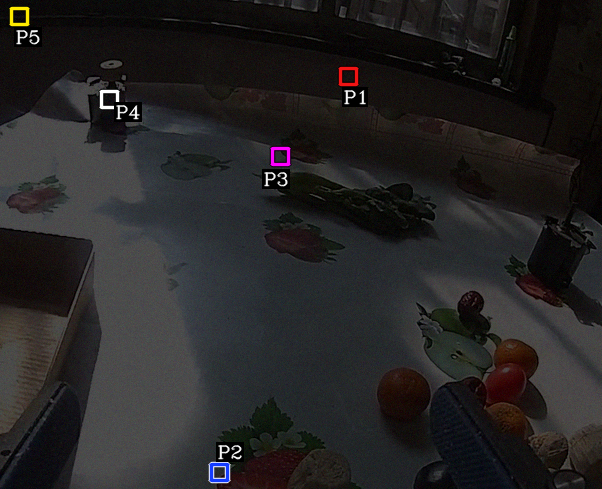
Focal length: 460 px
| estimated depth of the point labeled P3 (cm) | 62.0 |
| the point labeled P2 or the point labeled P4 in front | point labeled P2 |
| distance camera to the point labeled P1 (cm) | 123.4 |
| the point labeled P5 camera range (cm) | 113.9 |
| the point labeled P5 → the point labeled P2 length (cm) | 151.7 |
